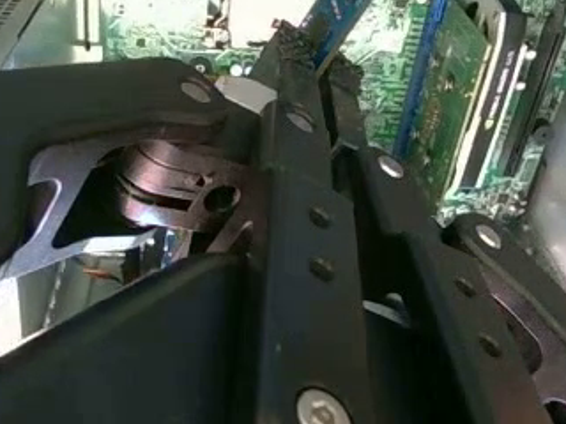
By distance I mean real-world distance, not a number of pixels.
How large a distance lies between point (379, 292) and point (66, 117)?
51 mm

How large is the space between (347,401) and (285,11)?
11.09 inches

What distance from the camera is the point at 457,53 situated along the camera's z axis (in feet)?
1.006

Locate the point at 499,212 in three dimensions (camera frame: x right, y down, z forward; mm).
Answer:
(126, 0, 420)

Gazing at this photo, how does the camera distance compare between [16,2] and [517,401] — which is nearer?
[517,401]

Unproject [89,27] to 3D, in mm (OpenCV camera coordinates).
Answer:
(-96, -91, 335)

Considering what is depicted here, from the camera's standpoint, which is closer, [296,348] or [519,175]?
[296,348]

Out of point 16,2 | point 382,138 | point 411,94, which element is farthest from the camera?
point 382,138

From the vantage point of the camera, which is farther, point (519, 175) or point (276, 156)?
point (519, 175)

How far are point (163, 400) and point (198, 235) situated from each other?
54 mm

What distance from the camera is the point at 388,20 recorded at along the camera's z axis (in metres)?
0.341

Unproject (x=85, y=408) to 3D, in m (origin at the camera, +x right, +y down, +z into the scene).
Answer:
(-0.017, 0.017, 0.063)

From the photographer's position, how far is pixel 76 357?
67 millimetres

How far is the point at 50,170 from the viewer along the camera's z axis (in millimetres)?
91

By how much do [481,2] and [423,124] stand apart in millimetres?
72

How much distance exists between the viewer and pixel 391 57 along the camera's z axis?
35.5 centimetres

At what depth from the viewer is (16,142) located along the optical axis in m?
0.084

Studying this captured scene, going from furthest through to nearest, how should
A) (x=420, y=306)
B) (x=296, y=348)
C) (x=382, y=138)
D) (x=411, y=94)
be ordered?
(x=382, y=138) > (x=411, y=94) > (x=420, y=306) > (x=296, y=348)

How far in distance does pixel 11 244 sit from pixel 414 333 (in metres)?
0.051

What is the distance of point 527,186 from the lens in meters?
0.409

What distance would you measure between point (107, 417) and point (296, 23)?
0.290m

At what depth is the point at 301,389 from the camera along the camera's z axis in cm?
7.0

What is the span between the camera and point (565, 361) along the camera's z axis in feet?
0.340
